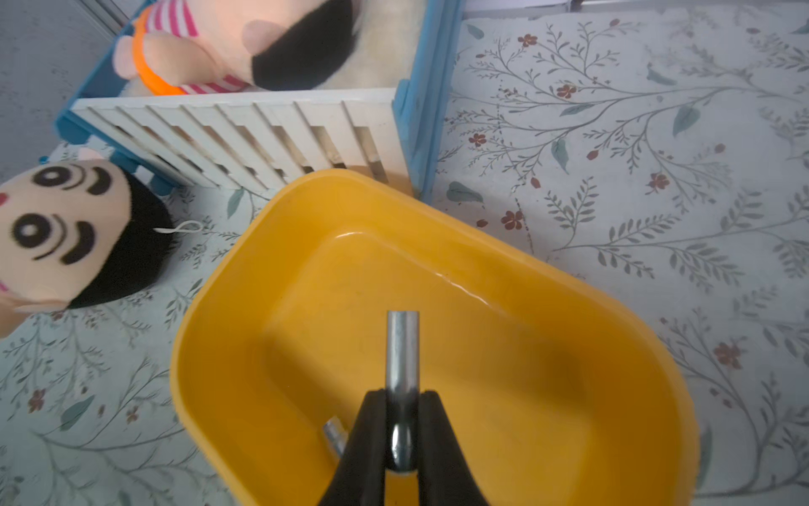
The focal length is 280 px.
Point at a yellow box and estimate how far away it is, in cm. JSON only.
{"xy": [280, 306], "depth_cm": 22.9}
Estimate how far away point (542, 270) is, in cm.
14.2
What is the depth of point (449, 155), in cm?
25.9
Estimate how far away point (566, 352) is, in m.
0.178
